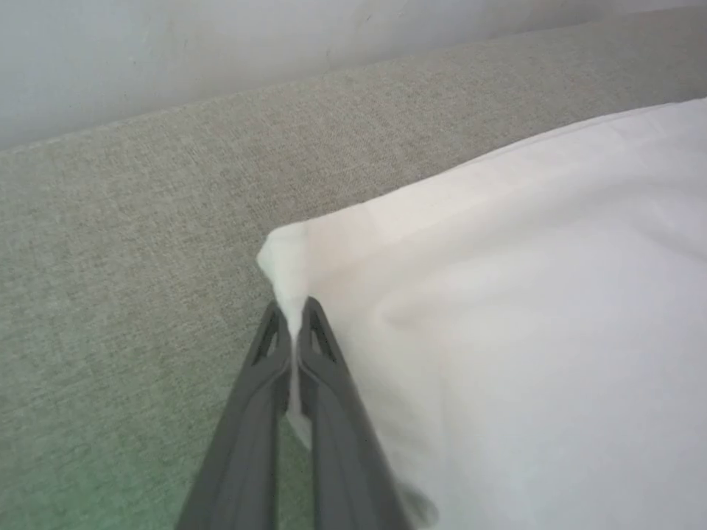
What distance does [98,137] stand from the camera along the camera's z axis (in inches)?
5.19

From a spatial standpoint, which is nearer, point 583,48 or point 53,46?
point 53,46

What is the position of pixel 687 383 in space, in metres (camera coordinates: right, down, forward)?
(0.126, 0.045, 0.147)

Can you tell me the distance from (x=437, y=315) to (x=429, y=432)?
0.039 m

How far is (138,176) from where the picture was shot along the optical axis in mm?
126

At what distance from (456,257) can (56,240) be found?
0.145 metres

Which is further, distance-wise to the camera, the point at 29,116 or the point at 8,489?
the point at 29,116

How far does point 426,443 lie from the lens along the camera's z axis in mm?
115

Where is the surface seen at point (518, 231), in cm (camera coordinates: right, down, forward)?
(7.0, -1.4, 16.2)

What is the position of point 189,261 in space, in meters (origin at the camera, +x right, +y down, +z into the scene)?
(-0.055, -0.001, 0.117)

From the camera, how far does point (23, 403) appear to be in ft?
0.286

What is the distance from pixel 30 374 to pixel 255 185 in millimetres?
94

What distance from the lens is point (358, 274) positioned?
137mm

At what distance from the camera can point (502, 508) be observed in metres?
0.112

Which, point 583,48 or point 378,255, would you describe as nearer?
point 378,255

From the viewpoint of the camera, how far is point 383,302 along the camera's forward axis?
0.133 metres

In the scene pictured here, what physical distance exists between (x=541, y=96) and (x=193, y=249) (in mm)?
208

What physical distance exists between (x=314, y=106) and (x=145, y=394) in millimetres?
138

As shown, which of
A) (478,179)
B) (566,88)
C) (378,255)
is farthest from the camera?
(566,88)

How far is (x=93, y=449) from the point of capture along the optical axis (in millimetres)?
88

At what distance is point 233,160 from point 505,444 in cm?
13.9

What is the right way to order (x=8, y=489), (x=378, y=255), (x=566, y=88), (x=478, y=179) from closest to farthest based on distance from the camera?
(x=8, y=489)
(x=378, y=255)
(x=478, y=179)
(x=566, y=88)

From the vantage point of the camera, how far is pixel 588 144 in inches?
7.81
